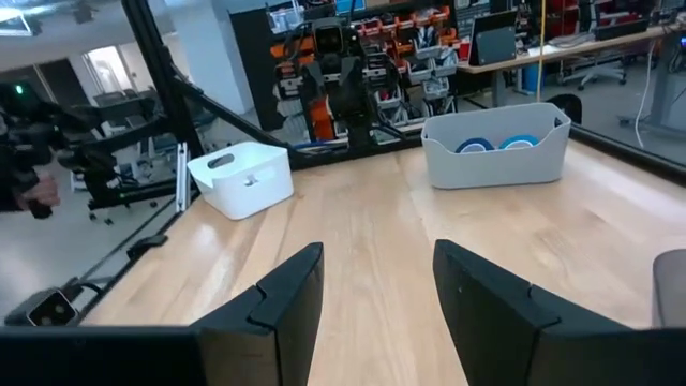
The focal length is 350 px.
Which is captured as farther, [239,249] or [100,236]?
[100,236]

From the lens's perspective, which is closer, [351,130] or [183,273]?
[183,273]

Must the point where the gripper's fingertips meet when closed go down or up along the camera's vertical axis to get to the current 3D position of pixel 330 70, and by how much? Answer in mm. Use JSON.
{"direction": "up", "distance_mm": 218}

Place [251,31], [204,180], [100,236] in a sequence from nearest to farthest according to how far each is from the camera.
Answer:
[204,180]
[100,236]
[251,31]

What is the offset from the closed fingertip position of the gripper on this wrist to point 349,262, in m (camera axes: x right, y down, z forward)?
(-0.004, 0.059, 0.295)

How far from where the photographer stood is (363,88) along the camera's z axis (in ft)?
1.816

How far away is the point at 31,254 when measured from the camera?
2.795 metres

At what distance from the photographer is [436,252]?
4.10 inches

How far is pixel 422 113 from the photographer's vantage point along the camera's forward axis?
234.9 centimetres

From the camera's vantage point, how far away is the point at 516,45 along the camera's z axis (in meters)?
2.121

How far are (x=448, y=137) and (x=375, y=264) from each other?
312 millimetres

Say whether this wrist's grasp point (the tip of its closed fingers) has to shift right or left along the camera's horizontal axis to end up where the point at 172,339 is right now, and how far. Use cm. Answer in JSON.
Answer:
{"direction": "left", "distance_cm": 2.8}

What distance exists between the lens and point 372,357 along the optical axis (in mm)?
276

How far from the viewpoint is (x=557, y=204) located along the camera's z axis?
0.422 m

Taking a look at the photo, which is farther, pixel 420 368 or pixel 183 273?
pixel 183 273

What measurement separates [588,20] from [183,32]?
188.40 inches

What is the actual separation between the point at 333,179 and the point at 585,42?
7.679 ft

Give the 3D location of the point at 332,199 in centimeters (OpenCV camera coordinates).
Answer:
(-1.9, 0.7, 57.6)

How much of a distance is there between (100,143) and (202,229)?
363 mm

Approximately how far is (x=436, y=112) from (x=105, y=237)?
2.795 meters

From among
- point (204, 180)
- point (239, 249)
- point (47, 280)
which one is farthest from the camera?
point (47, 280)

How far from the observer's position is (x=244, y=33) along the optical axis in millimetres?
3726

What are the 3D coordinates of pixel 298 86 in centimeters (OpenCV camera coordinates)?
(-7.4, -17.7, 56.3)

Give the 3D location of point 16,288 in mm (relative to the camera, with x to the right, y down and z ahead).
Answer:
(-2191, 625, 2301)

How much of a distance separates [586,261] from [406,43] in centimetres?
210.3

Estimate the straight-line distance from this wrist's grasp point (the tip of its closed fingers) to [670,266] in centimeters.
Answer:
20.7

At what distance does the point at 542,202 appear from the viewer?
1.424 ft
